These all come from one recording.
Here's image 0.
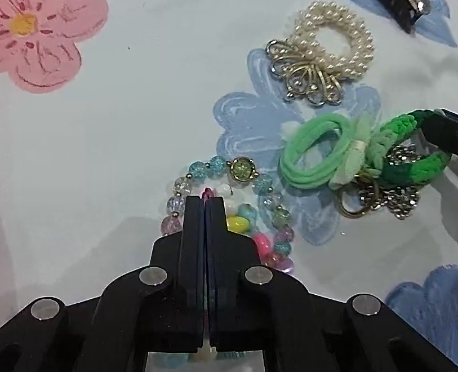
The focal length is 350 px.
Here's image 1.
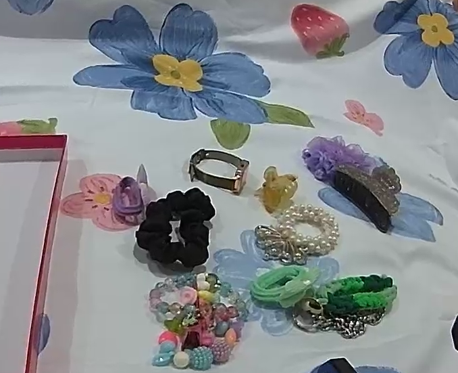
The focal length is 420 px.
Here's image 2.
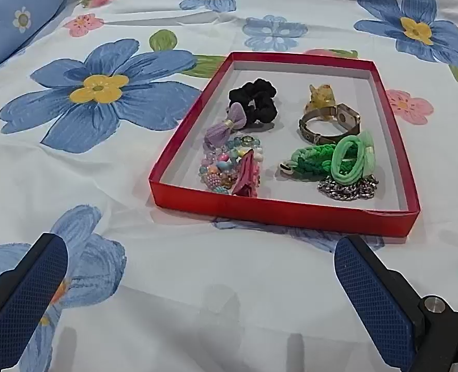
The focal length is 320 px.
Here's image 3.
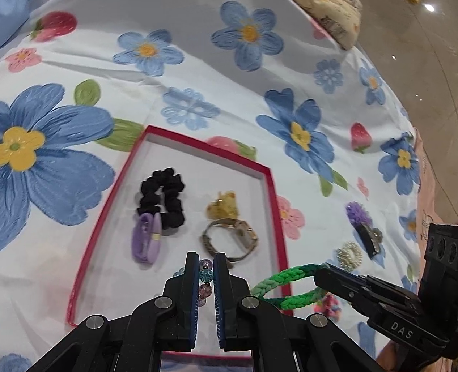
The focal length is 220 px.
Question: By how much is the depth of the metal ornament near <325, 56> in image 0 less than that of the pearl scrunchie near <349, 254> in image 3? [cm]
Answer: 18 centimetres

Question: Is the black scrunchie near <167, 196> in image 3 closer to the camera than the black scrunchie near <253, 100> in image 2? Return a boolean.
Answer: True

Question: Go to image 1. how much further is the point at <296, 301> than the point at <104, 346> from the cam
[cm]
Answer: 6 centimetres

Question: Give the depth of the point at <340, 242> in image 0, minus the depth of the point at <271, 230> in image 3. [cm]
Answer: -14 centimetres

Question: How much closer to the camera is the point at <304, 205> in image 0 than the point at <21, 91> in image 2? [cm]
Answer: 21 centimetres

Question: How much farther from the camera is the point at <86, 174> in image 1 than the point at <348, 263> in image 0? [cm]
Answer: 21 centimetres

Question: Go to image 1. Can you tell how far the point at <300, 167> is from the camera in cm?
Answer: 48 centimetres

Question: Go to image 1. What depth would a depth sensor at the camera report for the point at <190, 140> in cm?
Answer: 45 centimetres

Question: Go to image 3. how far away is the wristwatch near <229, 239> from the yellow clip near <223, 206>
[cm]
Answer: 4 centimetres

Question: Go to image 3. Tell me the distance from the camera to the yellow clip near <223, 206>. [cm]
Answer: 27 centimetres

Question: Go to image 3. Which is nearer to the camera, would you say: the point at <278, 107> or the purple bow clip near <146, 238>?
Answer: The purple bow clip near <146, 238>

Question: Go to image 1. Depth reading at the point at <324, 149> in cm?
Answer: 49 centimetres

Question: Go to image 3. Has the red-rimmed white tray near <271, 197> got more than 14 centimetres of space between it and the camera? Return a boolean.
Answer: True

